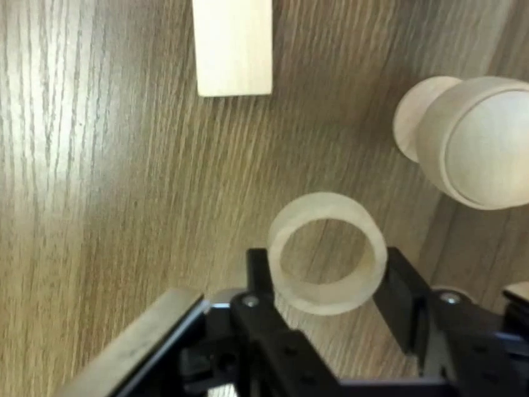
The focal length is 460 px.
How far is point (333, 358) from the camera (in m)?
0.27
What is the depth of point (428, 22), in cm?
20.0
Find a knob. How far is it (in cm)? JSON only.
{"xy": [512, 146], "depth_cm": 14.7}
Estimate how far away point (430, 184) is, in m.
0.23
